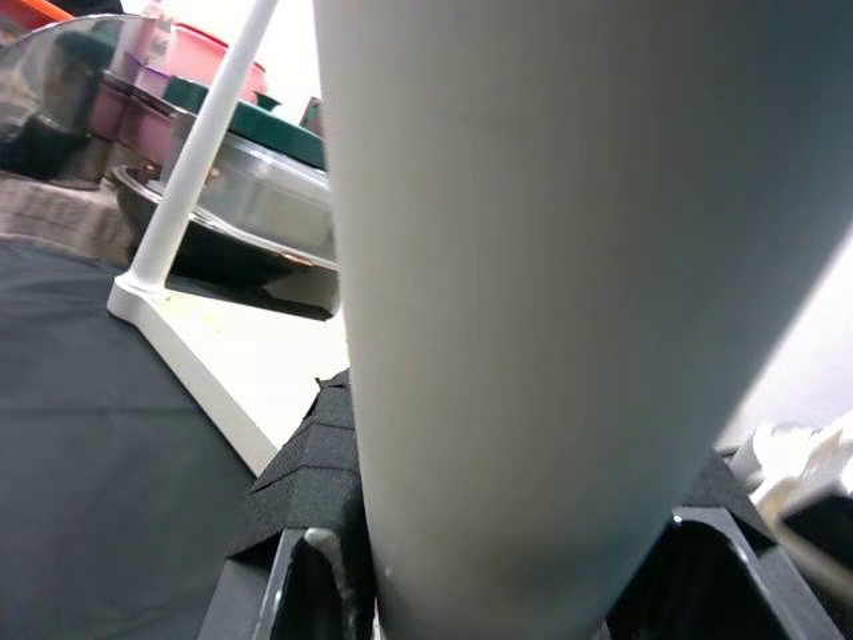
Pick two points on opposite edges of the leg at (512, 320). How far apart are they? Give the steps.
Physical span ≈ 4.0 cm
Endpoints: (345, 320), (792, 320)
Apparent span = 792 - 345 = 447 px
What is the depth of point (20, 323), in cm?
45.3
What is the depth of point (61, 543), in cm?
27.4
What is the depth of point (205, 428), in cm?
45.0
